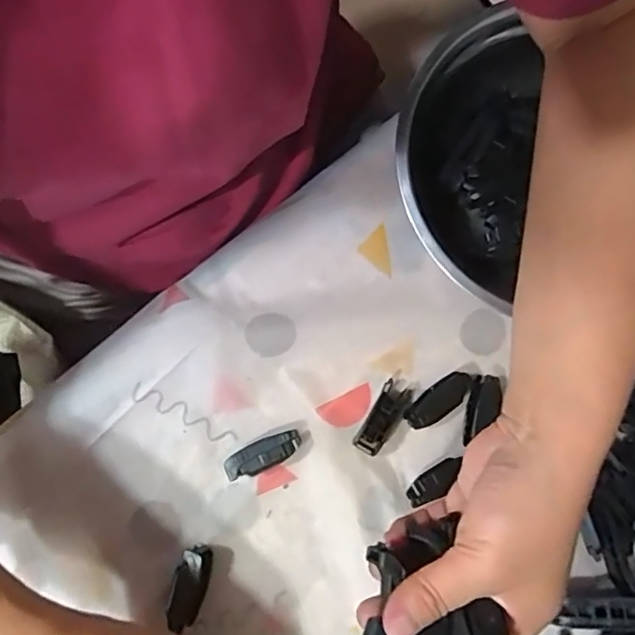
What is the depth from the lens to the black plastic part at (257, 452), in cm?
37.2
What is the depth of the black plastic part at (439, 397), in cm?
38.4
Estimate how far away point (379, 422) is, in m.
0.371
